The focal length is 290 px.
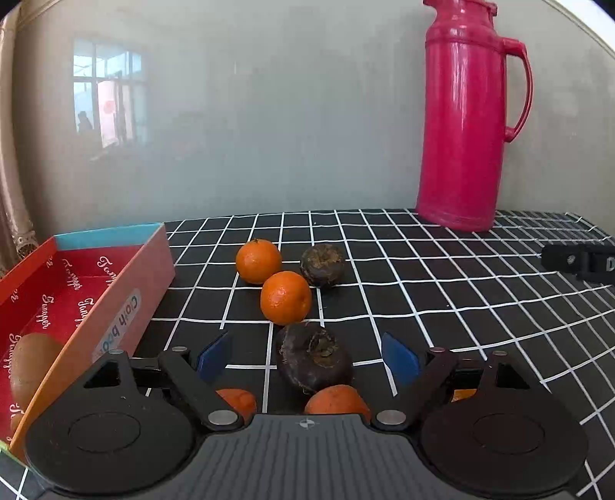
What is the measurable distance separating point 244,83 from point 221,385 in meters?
0.41

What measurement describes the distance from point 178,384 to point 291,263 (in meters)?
0.23

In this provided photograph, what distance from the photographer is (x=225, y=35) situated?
326 mm

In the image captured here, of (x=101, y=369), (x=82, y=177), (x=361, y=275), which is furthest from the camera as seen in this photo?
(x=82, y=177)

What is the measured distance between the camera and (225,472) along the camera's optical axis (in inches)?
1.66

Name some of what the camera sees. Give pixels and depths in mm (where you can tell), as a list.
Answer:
- red-lined cardboard box [127, 304]: 179 mm
- tall pink thermos [467, 115]: 310 mm
- brown kiwi-like fruit [33, 364]
- dark brown fruit [313, 358]: 156 mm

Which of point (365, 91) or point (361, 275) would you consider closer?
point (361, 275)

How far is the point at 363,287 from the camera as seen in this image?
26.1 centimetres

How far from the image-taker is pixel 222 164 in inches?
16.84

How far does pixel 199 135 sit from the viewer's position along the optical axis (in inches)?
15.80

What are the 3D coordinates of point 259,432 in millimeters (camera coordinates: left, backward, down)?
(11, -55, 37)

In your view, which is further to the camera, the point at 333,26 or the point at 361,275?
the point at 333,26

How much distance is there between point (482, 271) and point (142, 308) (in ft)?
1.11

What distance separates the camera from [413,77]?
1.222ft

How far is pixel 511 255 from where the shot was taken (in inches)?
12.21

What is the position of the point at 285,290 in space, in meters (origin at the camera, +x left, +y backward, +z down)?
(0.016, -0.204, 0.017)

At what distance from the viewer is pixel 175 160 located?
0.42 m

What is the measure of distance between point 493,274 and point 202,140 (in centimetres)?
45.0
